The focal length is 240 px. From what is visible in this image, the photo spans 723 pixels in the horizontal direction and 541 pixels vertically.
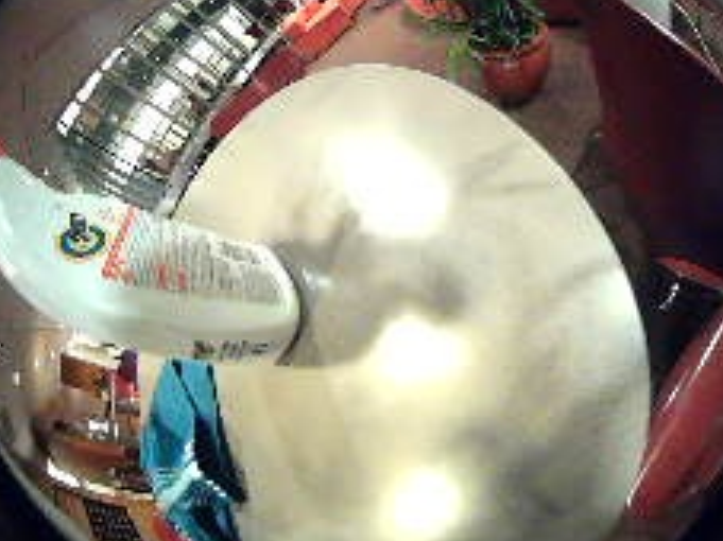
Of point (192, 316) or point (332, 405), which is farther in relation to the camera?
point (332, 405)

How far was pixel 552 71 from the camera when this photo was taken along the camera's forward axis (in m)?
0.742

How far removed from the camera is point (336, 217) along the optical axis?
168 mm

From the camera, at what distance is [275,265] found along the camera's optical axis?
0.553 ft

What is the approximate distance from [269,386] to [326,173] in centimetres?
17.3

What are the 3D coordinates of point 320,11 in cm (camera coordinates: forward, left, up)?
(232.5, 73.8, 391.7)

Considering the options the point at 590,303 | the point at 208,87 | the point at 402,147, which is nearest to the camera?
the point at 590,303

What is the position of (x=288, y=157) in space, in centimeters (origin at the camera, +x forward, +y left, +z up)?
(23.9, 8.2, 12.1)

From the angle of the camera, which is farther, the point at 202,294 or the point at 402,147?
the point at 402,147

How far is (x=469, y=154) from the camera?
0.380ft

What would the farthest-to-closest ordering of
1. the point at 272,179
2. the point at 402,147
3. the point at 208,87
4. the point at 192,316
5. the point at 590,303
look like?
the point at 208,87 → the point at 272,179 → the point at 402,147 → the point at 192,316 → the point at 590,303

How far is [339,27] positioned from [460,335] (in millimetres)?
4310

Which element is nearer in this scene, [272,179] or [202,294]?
[202,294]

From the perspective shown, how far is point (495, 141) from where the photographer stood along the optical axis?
0.108 meters

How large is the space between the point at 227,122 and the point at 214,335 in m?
0.965

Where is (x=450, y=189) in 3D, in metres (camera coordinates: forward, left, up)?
(0.119, -0.048, 0.043)

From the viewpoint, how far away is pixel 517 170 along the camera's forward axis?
0.323 ft

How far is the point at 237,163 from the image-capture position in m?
0.347

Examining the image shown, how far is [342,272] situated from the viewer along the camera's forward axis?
5.97 inches

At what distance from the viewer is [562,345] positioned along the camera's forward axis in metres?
0.075

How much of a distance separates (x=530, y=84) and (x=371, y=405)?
123.2 centimetres

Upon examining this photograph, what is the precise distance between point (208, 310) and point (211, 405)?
169 mm

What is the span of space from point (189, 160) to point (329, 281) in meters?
5.187
